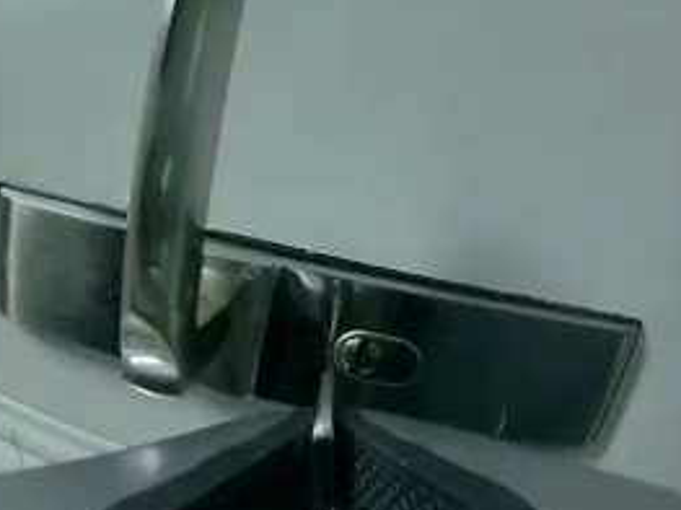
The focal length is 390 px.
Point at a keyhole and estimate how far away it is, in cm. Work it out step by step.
Location: (374, 355)
Edge pixels: (333, 350), (417, 367)
Apparent span = √((417 - 333)² + (367 - 350)²) = 86 px
Actual span ≈ 3.7 cm
Depth = focal length × actual span / apparent span = 390 × 3.7 / 86 = 16.8 cm
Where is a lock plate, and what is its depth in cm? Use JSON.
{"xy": [542, 366], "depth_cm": 16.3}
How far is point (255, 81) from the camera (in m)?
0.16
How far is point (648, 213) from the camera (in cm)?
16.2
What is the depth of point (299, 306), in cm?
15.8
